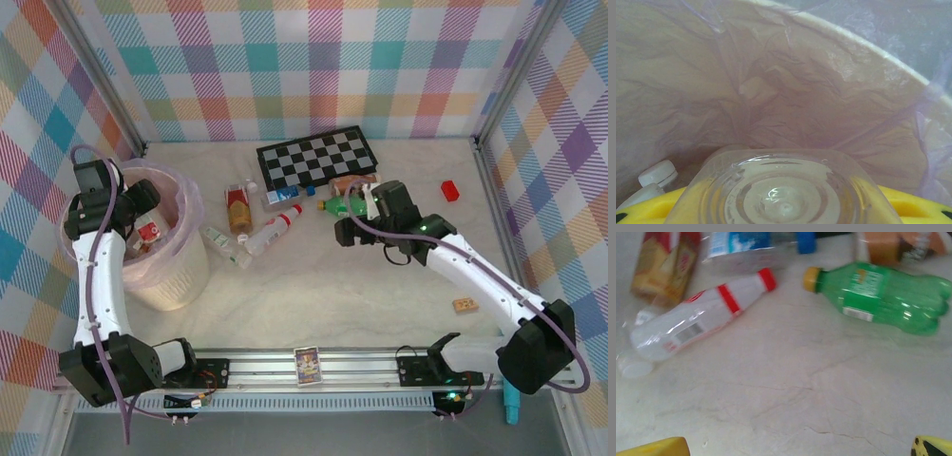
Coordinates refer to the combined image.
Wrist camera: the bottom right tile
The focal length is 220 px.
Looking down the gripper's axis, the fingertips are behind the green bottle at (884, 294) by 17.1 cm.
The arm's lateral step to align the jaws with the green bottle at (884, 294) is 8.9 cm to the right.
